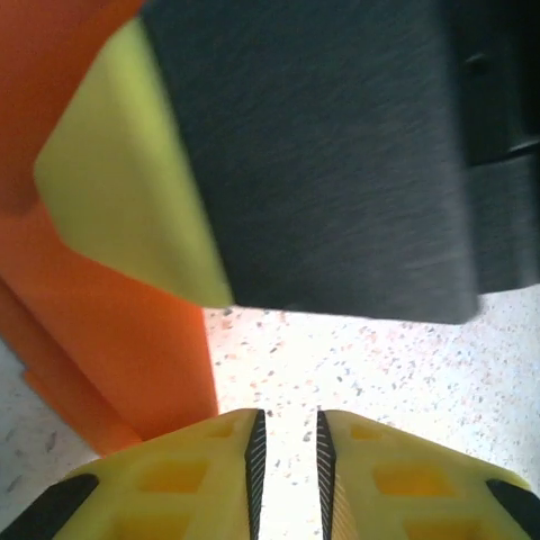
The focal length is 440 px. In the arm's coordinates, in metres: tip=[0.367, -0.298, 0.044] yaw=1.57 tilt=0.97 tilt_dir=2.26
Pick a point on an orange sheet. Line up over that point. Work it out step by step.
Orange sheet: at (114, 349)
Where the gripper would land: (202, 407)
Error right in the image ≈ -0.024 m
Error up in the image ≈ 0.017 m
Image right, in the arm's axes = (cos(yaw), sin(yaw)) = (cos(1.57), sin(1.57)) = (0.001, 1.000)
Image up, in the arm's axes = (-sin(yaw), cos(yaw)) = (-1.000, 0.001)
Move = error right × image right + error up × image up = -0.024 × (0.001, 1.000) + 0.017 × (-1.000, 0.001) = (-0.017, -0.024) m
New position = tip + move = (0.367, -0.298) + (-0.017, -0.024) = (0.350, -0.322) m
Length of the move = √((-0.017)² + (-0.024)²) = 0.029 m
Already lined up (within 0.02 m)? 0.029 ≥ 0.02, so no
